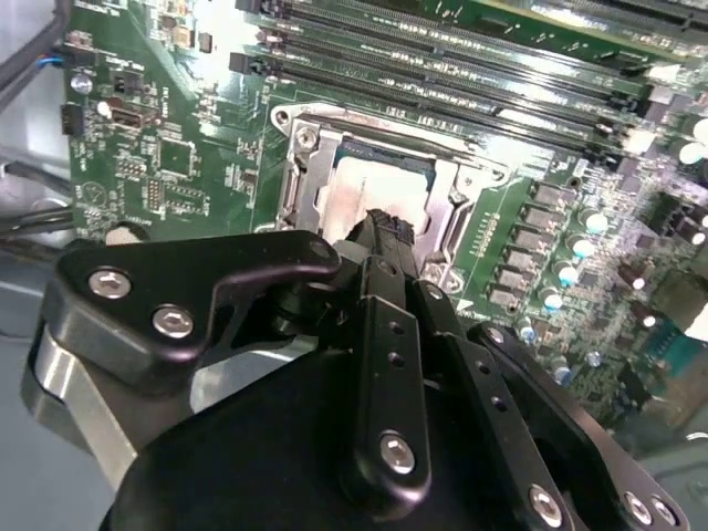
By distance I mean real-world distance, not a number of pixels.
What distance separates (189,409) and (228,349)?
0.027 meters

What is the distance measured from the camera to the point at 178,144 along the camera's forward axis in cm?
19.4

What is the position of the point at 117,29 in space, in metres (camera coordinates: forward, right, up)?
(0.175, -0.094, 0.094)

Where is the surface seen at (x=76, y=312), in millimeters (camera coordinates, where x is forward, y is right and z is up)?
(64, -40, -7)

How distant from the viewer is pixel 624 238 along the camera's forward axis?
192 millimetres

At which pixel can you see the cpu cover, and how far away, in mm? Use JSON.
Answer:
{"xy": [313, 176], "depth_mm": 187}

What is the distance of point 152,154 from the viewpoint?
0.198m

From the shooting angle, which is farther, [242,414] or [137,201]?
[137,201]

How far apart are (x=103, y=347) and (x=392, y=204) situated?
0.140 meters

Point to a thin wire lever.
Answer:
(290, 190)

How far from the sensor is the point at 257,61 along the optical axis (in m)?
0.170

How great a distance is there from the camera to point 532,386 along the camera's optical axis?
0.102 meters

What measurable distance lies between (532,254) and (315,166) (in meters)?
0.105

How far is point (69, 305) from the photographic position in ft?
0.210

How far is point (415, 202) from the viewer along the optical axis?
7.40 inches

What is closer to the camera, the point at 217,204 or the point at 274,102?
the point at 274,102

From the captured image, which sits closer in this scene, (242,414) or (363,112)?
(242,414)

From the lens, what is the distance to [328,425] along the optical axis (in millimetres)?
70

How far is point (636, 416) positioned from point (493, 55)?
19.2cm
